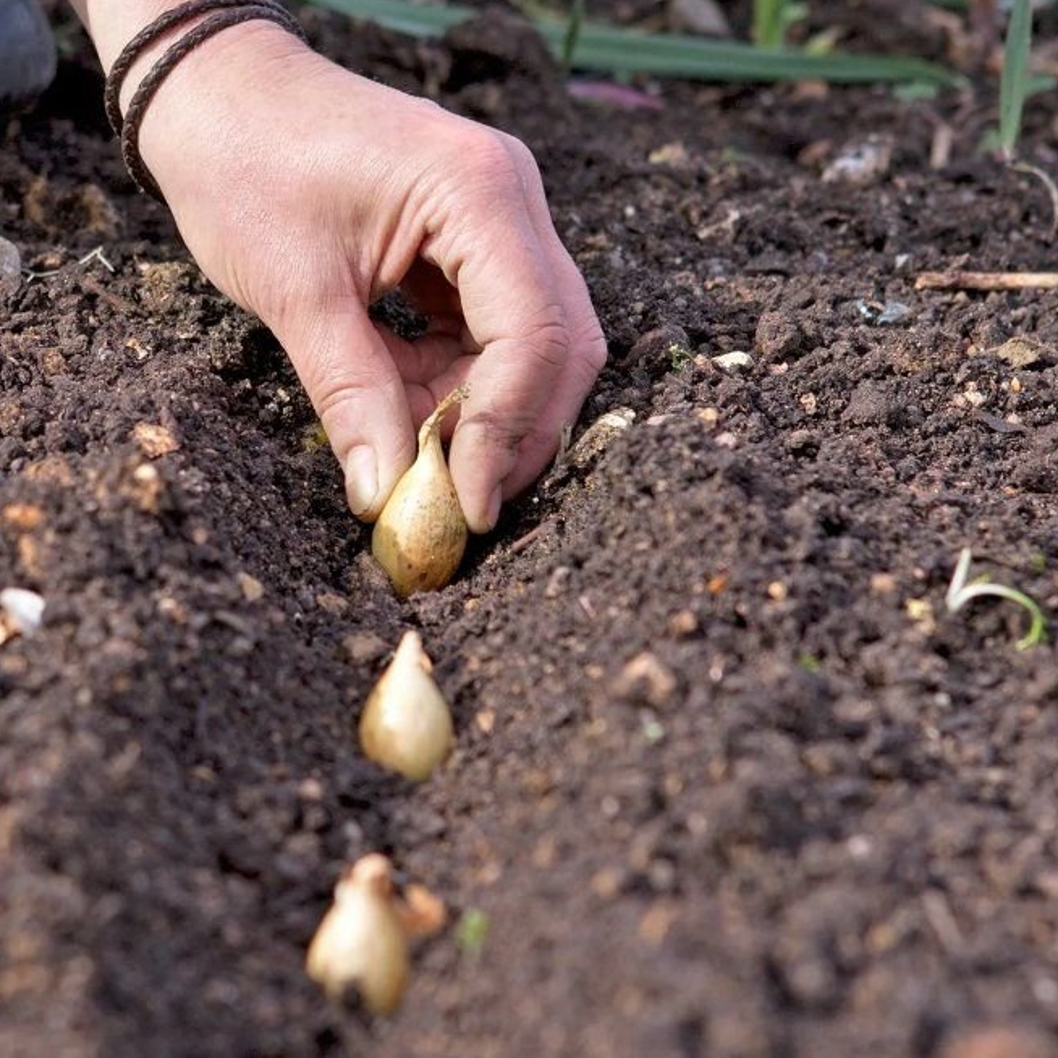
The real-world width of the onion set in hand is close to 0.016 metres.
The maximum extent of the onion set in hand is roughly 0.037 metres.
